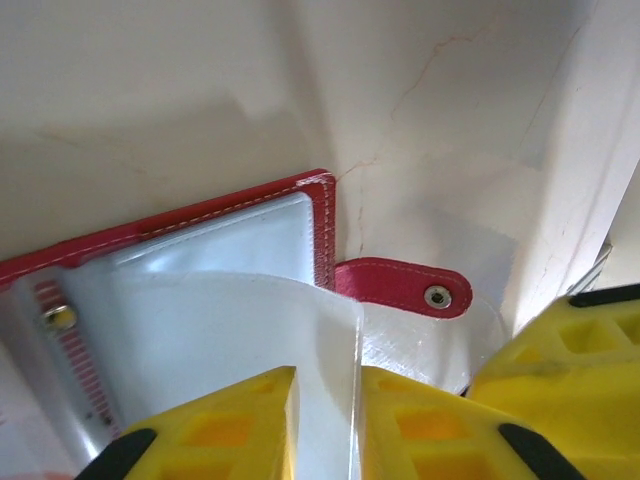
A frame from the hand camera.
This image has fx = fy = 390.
How far is the spot at pixel (x=465, y=354) from where the picture was taken? Tell me briefly.
Estimated at 29.5 cm.
Which object lies further away from the lens, the spot at pixel (x=236, y=388) or the spot at pixel (x=413, y=332)? Tell me briefly.
Farther: the spot at pixel (x=413, y=332)
I'd like the distance from the camera to the spot at pixel (x=144, y=101). Tell me briefly.
Close to 8.1 cm.
How far back from the lens is the spot at pixel (x=343, y=52)? Tell me briefly.
10.9 cm.
So how far away from us is the spot at pixel (x=451, y=172) in this picture? Tell me briefly.
17.3 cm or so.
Depth to the spot at pixel (x=220, y=200), please. Tell me briefly.
10.2 cm, roughly.
What is the distance between the spot at pixel (x=220, y=200) and the spot at pixel (x=465, y=354), measured point to point? Tell me briefly.
Close to 25.5 cm.
